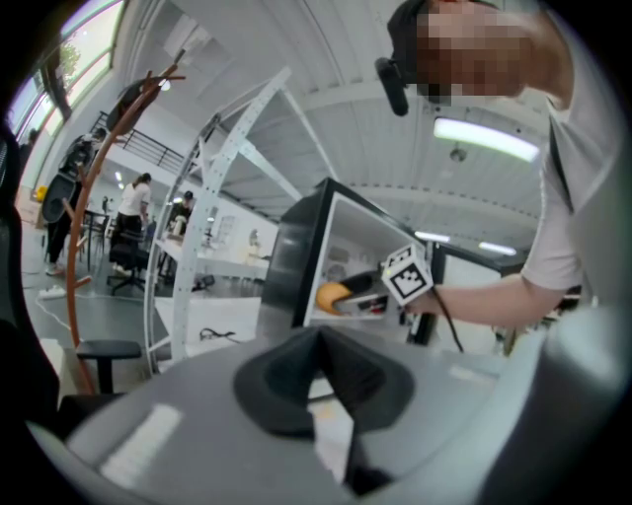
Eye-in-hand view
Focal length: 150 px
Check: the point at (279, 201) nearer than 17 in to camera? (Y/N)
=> N
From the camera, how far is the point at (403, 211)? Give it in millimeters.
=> 3216 mm
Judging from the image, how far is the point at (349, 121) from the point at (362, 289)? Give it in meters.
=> 2.02 m
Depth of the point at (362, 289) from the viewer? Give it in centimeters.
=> 35 cm
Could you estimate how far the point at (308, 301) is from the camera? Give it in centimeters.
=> 23 cm
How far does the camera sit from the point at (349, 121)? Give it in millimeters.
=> 1441 mm
